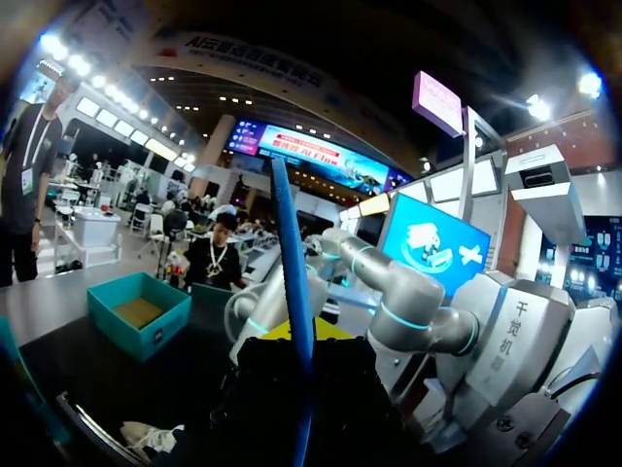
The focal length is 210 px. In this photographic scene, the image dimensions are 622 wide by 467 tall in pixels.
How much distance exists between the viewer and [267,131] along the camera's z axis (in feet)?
20.529

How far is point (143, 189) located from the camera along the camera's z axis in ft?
13.100

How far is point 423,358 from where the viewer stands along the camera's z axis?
154.5 centimetres

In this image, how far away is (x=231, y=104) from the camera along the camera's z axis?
5453mm

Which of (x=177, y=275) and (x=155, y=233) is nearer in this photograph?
(x=177, y=275)

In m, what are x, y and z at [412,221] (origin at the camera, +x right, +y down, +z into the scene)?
(0.812, -0.133, 1.477)

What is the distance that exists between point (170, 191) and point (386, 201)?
634.3 cm

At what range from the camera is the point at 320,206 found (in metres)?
6.677

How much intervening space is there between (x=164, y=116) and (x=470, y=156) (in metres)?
7.808

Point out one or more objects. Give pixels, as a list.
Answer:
- insole [293, 273]

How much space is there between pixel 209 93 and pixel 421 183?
6.691m

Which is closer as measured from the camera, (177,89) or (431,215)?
(431,215)

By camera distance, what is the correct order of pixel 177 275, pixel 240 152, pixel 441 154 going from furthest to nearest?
1. pixel 240 152
2. pixel 441 154
3. pixel 177 275

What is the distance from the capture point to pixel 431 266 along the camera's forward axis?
4.736 ft

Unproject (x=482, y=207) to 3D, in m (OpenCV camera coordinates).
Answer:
(2.537, -0.448, 2.202)

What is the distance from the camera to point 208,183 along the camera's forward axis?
610.6cm

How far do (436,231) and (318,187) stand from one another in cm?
559.6

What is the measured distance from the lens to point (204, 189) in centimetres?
601.9
